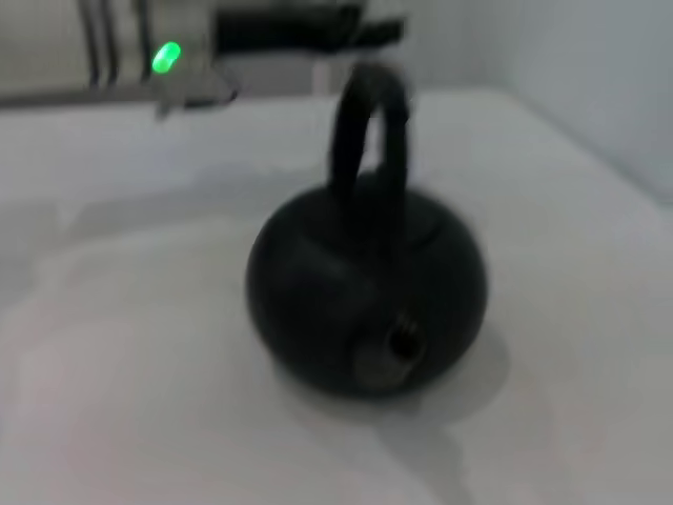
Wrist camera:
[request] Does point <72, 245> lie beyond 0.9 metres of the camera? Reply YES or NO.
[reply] NO
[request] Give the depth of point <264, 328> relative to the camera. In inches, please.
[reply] ~12.7 inches
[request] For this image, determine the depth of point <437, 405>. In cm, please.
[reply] ~33.5 centimetres
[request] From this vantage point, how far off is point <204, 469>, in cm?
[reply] ~29.9 centimetres
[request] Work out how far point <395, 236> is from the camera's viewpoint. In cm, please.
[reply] ~28.7 centimetres
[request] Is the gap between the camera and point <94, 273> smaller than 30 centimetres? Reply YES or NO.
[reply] NO
